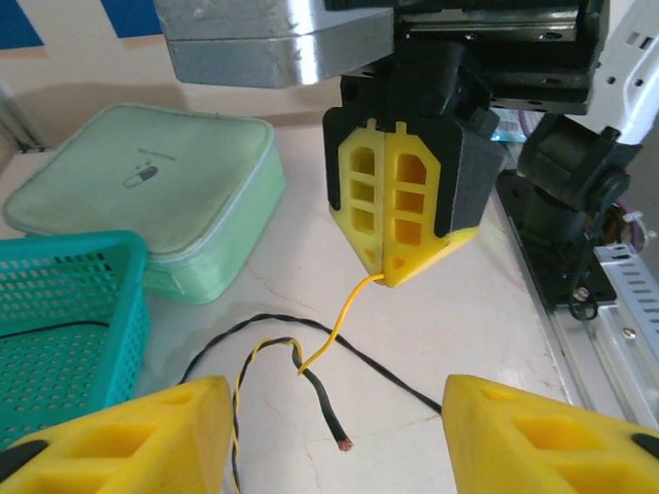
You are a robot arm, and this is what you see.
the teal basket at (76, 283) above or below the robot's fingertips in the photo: above
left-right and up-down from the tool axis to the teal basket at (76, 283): 254 millimeters to the left / 133 millimeters down
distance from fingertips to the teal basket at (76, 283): 395 millimeters
